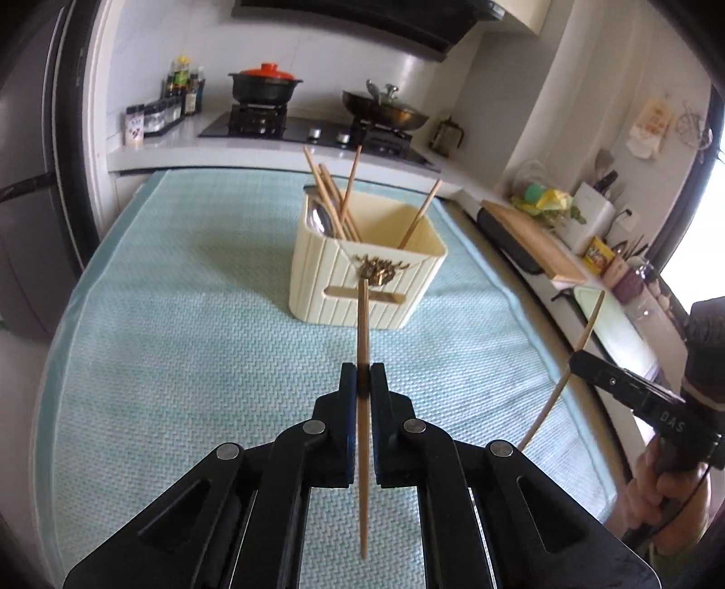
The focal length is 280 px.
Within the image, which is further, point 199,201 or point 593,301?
point 593,301

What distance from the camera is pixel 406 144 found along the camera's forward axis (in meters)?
0.876

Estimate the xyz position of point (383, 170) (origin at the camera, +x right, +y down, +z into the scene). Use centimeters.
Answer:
(6.1, -34.6, 68.9)

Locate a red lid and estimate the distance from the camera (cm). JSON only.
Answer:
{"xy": [269, 72], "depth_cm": 60.8}

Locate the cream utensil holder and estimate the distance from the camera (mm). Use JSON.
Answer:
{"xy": [326, 264], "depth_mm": 276}

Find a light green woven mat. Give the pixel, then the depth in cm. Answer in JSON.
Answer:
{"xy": [181, 362], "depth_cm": 25.0}

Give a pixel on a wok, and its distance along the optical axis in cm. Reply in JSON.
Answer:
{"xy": [385, 113], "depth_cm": 73.0}

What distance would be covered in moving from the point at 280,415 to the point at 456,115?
1.385 m

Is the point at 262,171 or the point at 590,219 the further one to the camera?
the point at 590,219

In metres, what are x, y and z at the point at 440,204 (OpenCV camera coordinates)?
(0.229, -0.274, 0.748)

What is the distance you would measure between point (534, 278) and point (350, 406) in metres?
0.611

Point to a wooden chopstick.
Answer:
(362,326)

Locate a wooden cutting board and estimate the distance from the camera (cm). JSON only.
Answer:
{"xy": [530, 239], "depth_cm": 59.4}

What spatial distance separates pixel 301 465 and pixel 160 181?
676mm

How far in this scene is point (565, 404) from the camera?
35.7 centimetres

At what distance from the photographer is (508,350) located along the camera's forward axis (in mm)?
411

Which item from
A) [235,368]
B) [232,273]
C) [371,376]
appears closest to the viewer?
[371,376]

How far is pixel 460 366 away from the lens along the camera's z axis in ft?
1.167

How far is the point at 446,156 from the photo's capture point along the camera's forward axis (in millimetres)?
1126

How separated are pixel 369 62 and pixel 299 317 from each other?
1161mm

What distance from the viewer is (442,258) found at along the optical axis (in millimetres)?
294

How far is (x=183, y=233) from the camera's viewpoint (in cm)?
38.5
